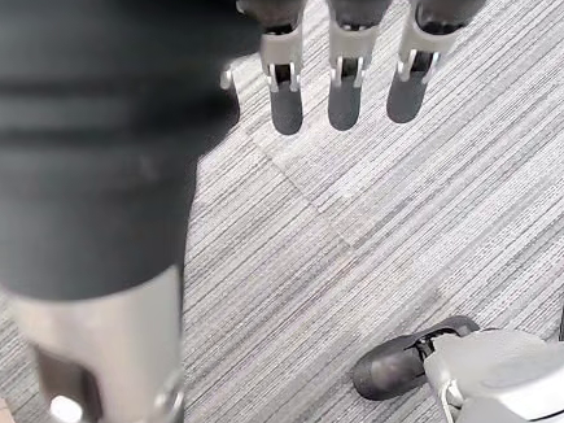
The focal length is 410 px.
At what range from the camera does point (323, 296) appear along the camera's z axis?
541 mm

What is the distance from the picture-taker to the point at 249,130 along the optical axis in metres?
0.630

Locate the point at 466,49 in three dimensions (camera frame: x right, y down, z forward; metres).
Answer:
(0.264, -0.230, 0.618)

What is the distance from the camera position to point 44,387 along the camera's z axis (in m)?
0.078

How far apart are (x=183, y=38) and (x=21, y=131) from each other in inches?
0.94

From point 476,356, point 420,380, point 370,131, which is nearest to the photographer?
point 476,356

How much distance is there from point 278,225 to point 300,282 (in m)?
0.087

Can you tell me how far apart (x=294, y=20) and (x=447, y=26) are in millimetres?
45

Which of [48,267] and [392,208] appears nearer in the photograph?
[48,267]

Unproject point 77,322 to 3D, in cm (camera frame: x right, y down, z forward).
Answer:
(-3.5, 1.9, 6.8)

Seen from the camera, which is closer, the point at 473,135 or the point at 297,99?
the point at 297,99

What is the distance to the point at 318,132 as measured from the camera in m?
0.612

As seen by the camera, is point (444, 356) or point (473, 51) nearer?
point (444, 356)

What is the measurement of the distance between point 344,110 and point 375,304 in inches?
15.45

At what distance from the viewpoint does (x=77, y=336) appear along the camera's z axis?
0.227 ft

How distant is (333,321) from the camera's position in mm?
530

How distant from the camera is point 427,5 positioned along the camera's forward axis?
0.356 ft

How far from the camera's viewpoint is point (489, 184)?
1.833 feet

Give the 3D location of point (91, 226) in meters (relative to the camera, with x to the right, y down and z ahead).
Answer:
(-0.028, 0.002, 0.060)

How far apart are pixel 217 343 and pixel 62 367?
0.494 m

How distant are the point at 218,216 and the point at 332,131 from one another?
207 mm

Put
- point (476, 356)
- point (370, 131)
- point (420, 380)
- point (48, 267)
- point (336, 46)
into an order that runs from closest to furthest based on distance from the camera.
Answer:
point (48, 267)
point (336, 46)
point (476, 356)
point (420, 380)
point (370, 131)

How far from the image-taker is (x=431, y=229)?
551mm
